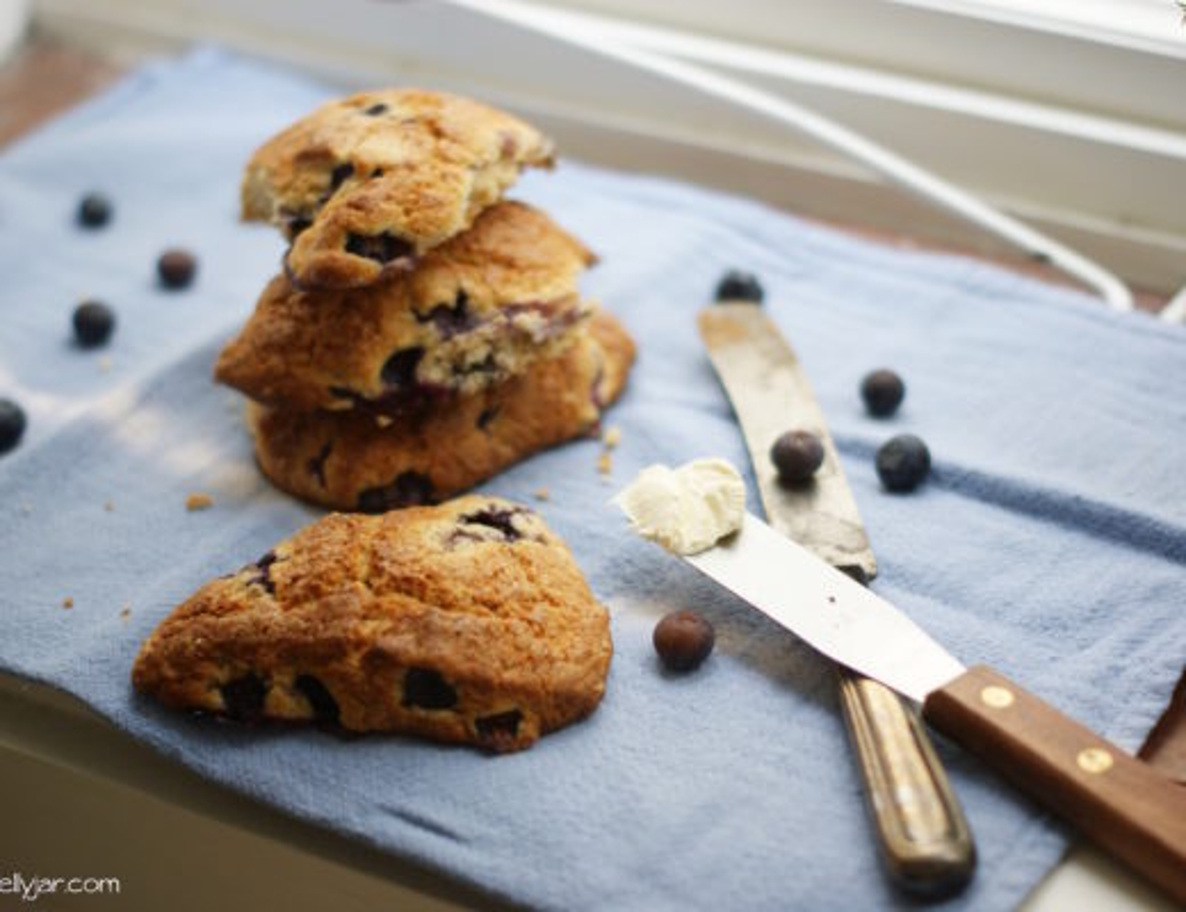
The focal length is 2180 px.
The depth of the metal blade @ [826, 609] is 19.3 inches.
The stacked scone @ [416, 304] has a width of 4.0 inches.
Looking through the camera, the pat of butter @ [685, 505] is about 20.1 inches away.
Measured along its longest side, the baked pastry @ [393, 630] is about 4.1 inches.
For the pat of butter @ [685, 505], the width is 0.8 inches.
The width across the metal blade @ [826, 609] works out to 0.7 inches.
